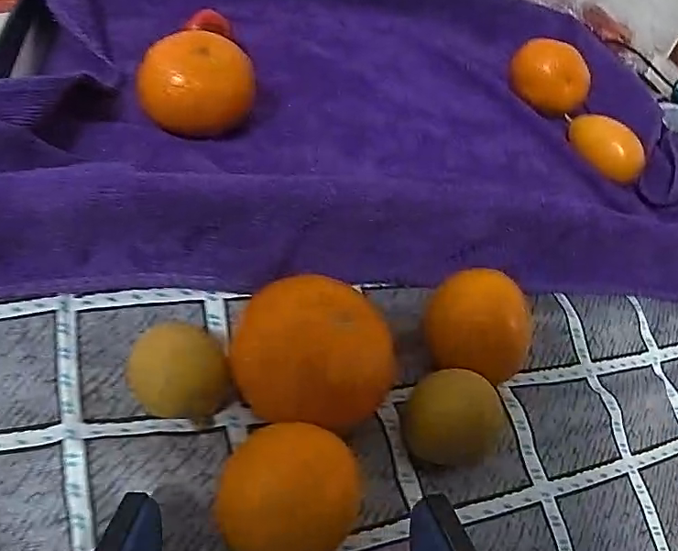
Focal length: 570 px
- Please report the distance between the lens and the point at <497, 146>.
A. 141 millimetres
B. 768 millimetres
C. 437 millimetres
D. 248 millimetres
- D
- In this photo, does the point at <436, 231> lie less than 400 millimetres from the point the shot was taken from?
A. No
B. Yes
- B
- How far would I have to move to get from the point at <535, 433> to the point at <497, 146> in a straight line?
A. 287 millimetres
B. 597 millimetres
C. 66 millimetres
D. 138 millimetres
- D
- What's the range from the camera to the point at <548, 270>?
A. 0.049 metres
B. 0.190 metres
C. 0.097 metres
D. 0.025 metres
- B
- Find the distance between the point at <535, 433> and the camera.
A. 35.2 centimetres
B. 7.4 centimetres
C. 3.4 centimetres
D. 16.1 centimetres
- D
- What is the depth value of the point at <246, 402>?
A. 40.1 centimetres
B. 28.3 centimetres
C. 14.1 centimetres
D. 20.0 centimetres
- C
